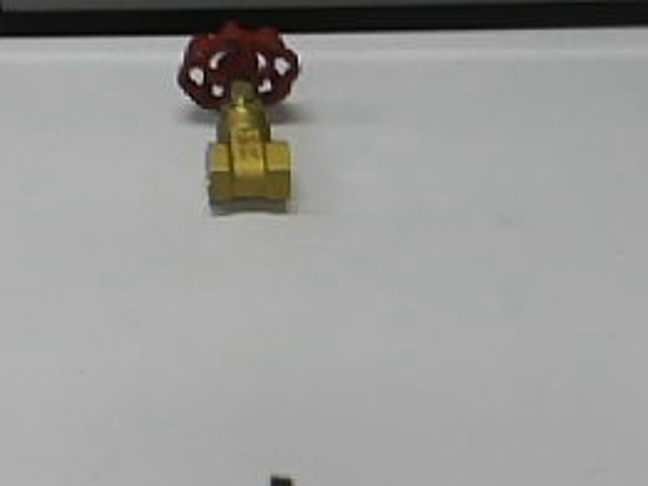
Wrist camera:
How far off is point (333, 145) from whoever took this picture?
It's 53.7 centimeters away.

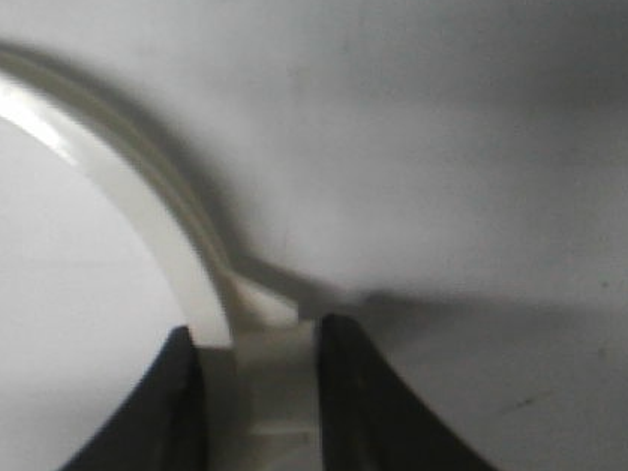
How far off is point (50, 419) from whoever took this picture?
It's 14.2 centimeters away.

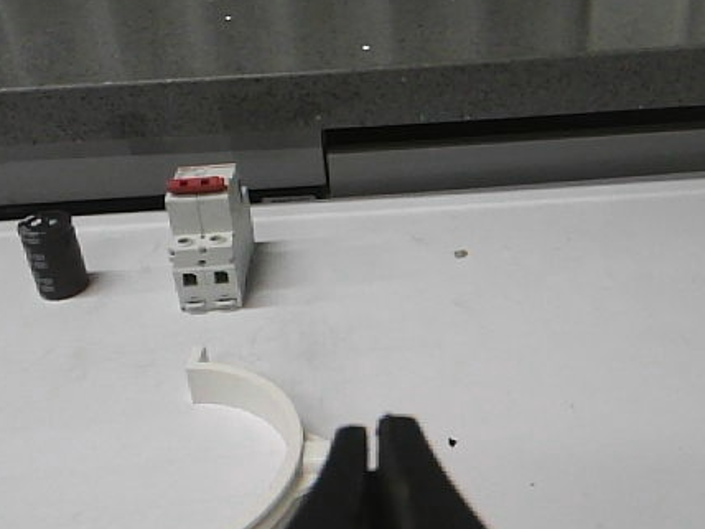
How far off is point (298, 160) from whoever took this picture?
It's 58.4 centimeters away.

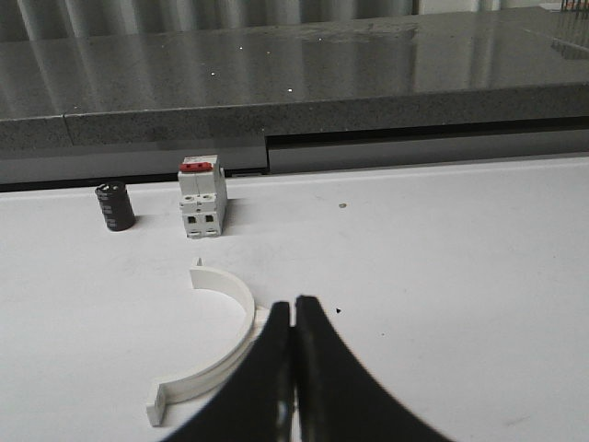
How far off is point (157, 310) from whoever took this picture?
It's 38.0 centimeters away.

